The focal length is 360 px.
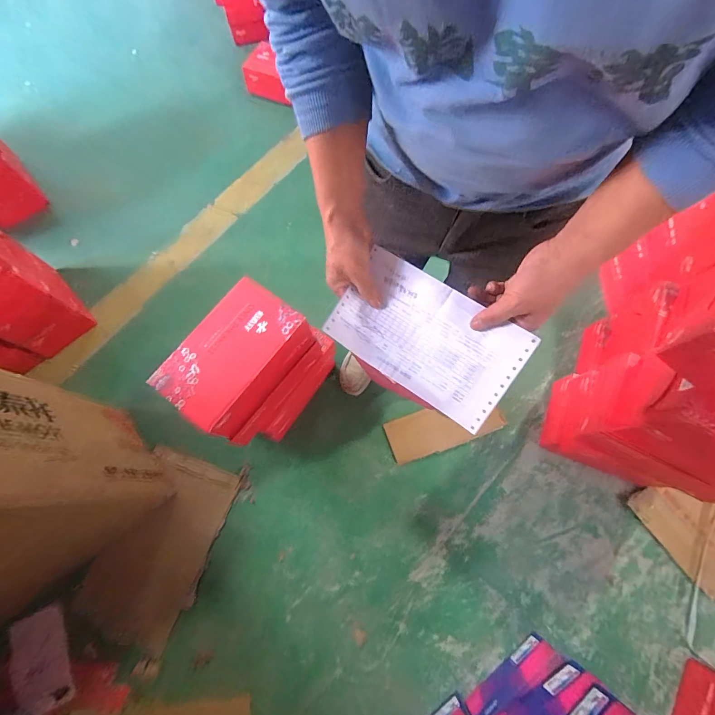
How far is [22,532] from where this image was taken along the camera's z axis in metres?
0.62

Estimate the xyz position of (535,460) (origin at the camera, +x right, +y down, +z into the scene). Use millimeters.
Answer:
(569, 329, 1153)

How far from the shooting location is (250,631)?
102.9 centimetres

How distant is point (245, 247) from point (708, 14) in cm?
147.2

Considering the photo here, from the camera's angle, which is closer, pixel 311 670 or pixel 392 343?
pixel 392 343

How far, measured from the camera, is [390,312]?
0.49 m

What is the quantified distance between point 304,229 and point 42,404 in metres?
1.02

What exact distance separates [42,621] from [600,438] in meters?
1.55

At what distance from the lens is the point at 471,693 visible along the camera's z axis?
95.0cm

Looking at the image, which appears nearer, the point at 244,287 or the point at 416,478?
the point at 244,287

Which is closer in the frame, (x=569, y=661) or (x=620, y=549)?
(x=569, y=661)

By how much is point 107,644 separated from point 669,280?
189.4 centimetres

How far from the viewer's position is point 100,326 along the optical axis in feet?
4.29

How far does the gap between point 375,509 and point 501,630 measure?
0.48 metres

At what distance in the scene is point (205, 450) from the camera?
1218mm

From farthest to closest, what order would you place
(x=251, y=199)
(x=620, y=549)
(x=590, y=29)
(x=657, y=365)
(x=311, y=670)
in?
(x=251, y=199) → (x=620, y=549) → (x=311, y=670) → (x=657, y=365) → (x=590, y=29)

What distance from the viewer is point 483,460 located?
3.873ft

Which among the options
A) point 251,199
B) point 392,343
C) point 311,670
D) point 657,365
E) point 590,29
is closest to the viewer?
point 590,29

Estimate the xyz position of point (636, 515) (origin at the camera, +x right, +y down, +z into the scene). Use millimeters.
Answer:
(868, 493, 1124)

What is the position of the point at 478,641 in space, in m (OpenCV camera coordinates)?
(0.345, 0.809, 1.027)

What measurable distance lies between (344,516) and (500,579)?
49.7 centimetres

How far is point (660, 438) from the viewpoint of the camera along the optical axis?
750 millimetres

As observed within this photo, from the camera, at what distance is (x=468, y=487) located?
1.16 meters
